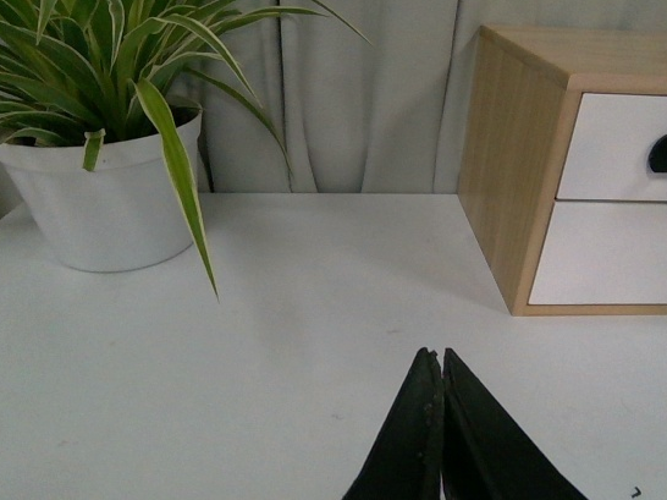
How far ahead of the fingertips, in the direction they point, is the white pot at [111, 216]?
32 cm
Do you need to move left to be aligned with the white pot? Reply YES or NO.
YES
